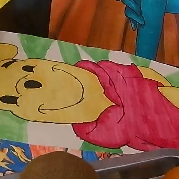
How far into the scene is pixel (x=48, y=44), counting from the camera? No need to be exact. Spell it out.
Four hundred thirteen millimetres
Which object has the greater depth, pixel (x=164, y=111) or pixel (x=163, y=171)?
Pixel (x=164, y=111)
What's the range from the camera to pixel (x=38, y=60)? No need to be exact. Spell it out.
Three hundred seventy-two millimetres
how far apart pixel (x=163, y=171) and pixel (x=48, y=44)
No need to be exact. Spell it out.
Two hundred eighty-four millimetres
